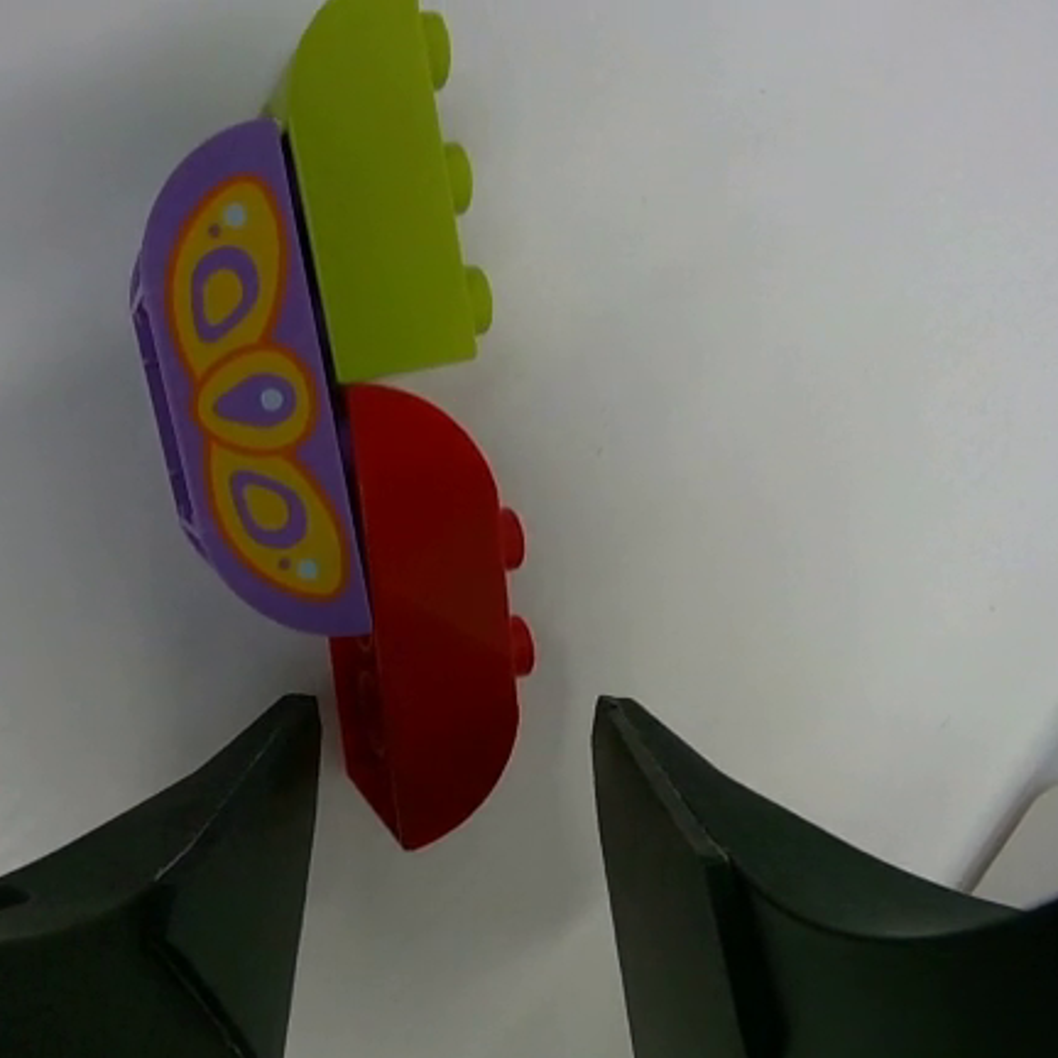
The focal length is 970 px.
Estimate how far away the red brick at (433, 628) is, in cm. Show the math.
True size ≈ 5.9 cm
Opposite edges: (416, 849), (450, 417)
Apparent size = √((450 − 416)² + (849 − 417)²) = 433 px
Depth = focal length × true size / apparent size = 970 × 5.9 / 433 = 13.2 cm
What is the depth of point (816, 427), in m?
0.182
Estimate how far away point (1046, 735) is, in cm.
21.7
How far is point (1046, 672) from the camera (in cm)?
21.4
